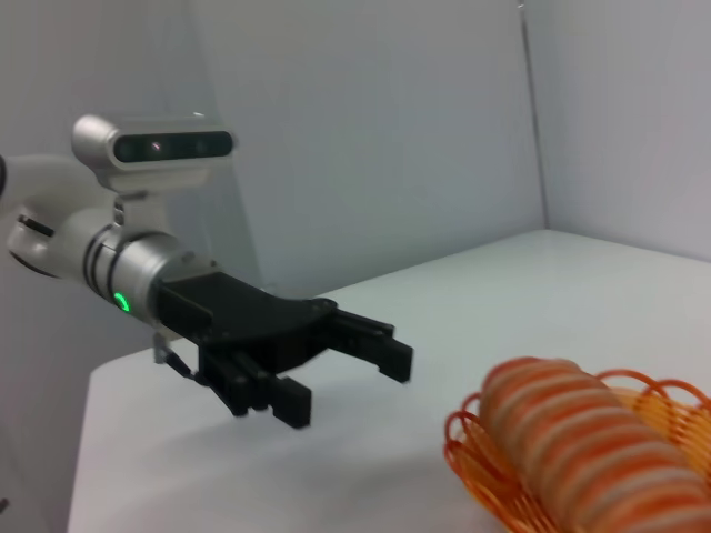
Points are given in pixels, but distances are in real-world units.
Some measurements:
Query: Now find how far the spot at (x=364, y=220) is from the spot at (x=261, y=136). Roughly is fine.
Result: 17 centimetres.
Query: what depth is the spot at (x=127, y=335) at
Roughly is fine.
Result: 112 centimetres.
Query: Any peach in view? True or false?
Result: False.
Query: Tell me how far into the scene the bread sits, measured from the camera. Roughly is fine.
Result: 32 centimetres.
